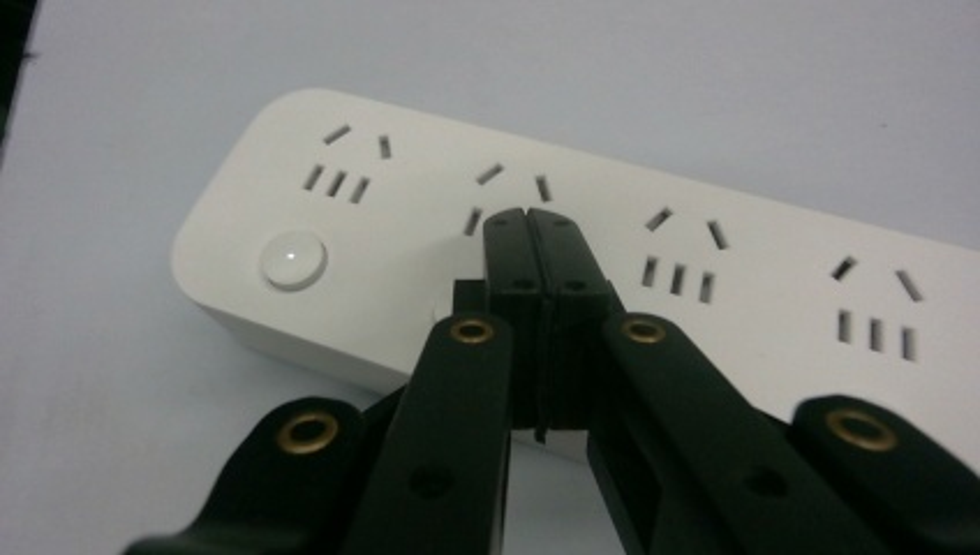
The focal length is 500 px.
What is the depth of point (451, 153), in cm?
13.5
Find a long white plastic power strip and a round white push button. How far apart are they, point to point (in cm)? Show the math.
Long white plastic power strip: at (743, 287), depth ≈ 11.5 cm
Round white push button: at (292, 257), depth ≈ 12.0 cm
Offset across the image ≈ 10.6 cm
Depth offset = 12.0 − 11.5 = 0.5 cm
Distance = √(offset across the image² + depth offset²) = √(10.6² + 0.5²) = 10.6 cm
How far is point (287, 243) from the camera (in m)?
0.121
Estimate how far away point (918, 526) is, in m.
0.048
